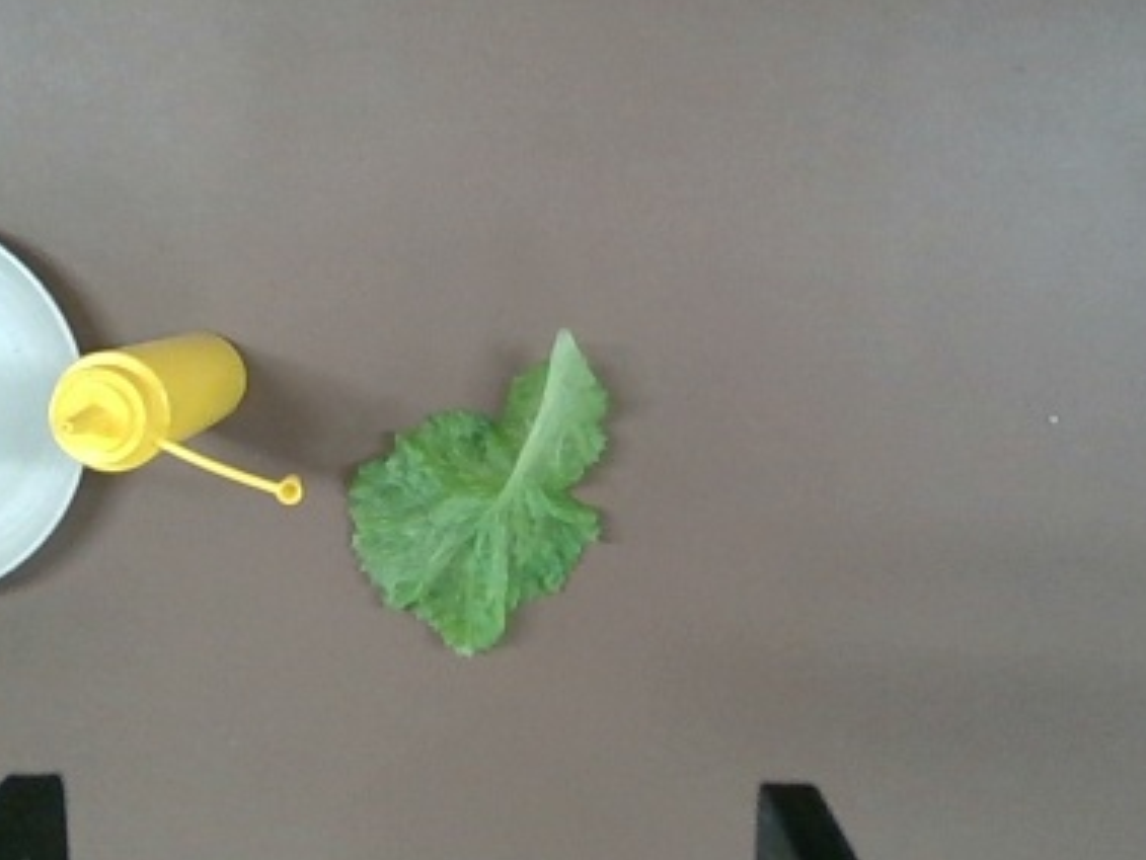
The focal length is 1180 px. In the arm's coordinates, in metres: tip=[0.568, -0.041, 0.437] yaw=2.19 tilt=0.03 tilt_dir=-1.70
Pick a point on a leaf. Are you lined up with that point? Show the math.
Leaf: pixel (469, 527)
Going straight down, the gripper lands at: (491, 419)
Error right in the picture ≈ -0.011 m
Error up in the picture ≈ -0.053 m
Picture right, in the arm's axes = (cos(yaw), sin(yaw)) = (cos(2.19), sin(2.19)) = (-0.580, 0.814)
Picture up, in the arm's axes = (-sin(yaw), cos(yaw)) = (-0.814, -0.580)
Move = error right × picture right + error up × picture up = -0.011 × (-0.580, 0.814) + (-0.053) × (-0.814, -0.580) = (0.050, 0.022) m
Goal = tip + move = (0.568, -0.041) + (0.050, 0.022) = (0.618, -0.019) m
Distance to move = √(0.050² + 0.022²) = 0.055 m
Lined up (within 0.02 m)? 0.055 ≥ 0.02, so no
